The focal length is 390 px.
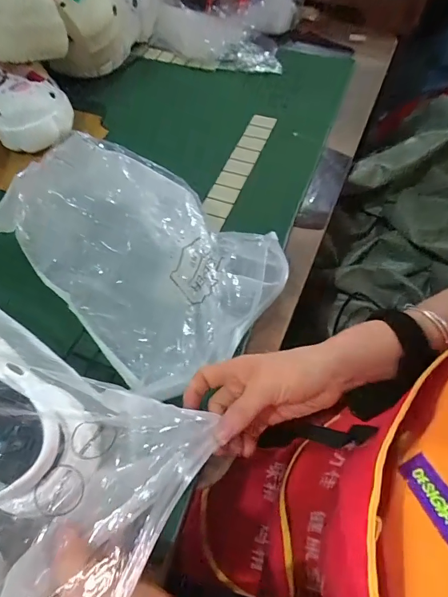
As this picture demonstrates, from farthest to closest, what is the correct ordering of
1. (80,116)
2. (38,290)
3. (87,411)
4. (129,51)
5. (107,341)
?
(129,51) > (80,116) > (38,290) > (107,341) > (87,411)

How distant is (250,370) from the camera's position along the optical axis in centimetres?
32.4

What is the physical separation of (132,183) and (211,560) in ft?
1.417

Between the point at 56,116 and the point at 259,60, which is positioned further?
the point at 259,60

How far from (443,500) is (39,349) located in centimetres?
32.1

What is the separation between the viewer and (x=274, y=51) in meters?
0.816

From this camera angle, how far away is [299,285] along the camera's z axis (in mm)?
481

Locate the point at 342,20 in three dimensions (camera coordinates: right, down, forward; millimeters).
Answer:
(263, -629, 932)

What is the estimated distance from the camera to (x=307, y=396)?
0.311m

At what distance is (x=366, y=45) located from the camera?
91.0 centimetres

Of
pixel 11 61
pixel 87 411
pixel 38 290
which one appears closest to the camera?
pixel 87 411

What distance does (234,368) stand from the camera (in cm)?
33.0

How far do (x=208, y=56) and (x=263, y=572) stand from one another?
0.846 metres

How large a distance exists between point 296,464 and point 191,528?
147mm

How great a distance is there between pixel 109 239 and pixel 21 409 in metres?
0.231

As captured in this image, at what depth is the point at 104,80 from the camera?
715 millimetres

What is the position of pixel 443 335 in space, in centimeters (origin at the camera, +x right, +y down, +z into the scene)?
(17.1, 2.9, 33.0)

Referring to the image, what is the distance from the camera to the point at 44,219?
1.480 ft

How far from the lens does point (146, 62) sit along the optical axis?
77.7 centimetres

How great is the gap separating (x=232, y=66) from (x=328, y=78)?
209 millimetres

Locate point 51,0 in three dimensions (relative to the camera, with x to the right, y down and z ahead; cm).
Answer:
(-24.9, -42.6, 54.6)

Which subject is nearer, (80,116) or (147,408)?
(147,408)

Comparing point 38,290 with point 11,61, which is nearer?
point 38,290
